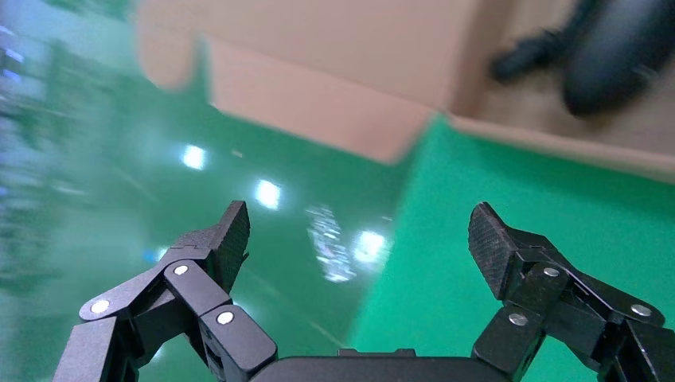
Give me the depth of the spot at (251,332). Answer in centimeters. Return JSON.
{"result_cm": 8.2}
Depth reading at the spot at (506,286)? Answer in centimeters. Return JSON.
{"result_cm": 12.5}
In this picture, how far from the camera is the spot at (509,271)? Answer in centimeters. Return JSON.
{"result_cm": 12.1}
Which is closer to the camera if you compare the spot at (599,335) and the spot at (68,365)? Return JSON.
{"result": "spot at (68,365)"}
So how far away from us is the spot at (567,325) in this picture? Answer in centimeters. Return JSON.
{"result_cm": 10.3}
How far does the spot at (632,313) lie from the point of view of this shot? Answer in centimeters. Return JSON.
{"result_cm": 9.1}
